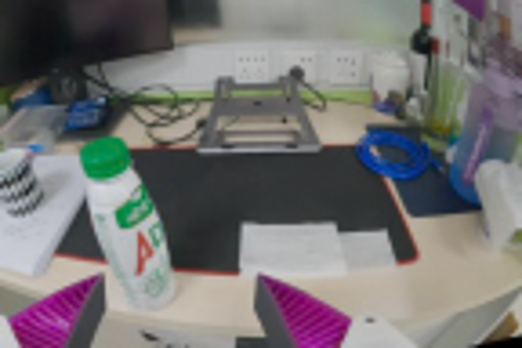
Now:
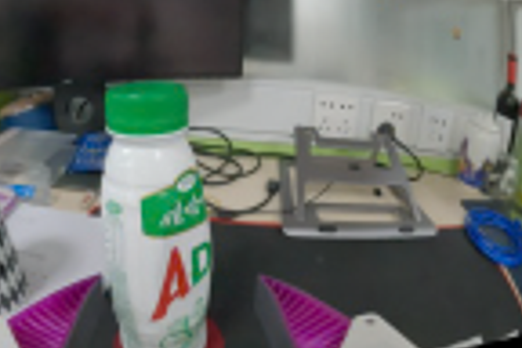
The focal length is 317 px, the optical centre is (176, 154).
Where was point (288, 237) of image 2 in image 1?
[198, 154]
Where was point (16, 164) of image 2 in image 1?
[29, 132]
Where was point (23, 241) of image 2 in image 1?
[40, 175]
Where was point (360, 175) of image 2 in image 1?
[262, 109]
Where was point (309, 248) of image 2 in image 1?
[213, 160]
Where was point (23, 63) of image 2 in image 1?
[23, 63]
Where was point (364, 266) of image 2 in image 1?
[247, 170]
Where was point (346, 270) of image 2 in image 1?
[233, 172]
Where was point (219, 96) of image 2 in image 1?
[164, 62]
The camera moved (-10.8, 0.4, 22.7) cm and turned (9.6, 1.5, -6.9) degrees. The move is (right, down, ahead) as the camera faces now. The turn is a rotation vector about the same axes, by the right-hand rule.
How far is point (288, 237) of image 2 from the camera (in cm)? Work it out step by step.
In image 1: (198, 154)
Lens distortion: too large to triangulate
Depth by eye ≈ 35.1 cm
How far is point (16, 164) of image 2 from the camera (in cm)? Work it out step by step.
In image 1: (29, 132)
Lens distortion: too large to triangulate
Depth by eye ≈ 42.6 cm
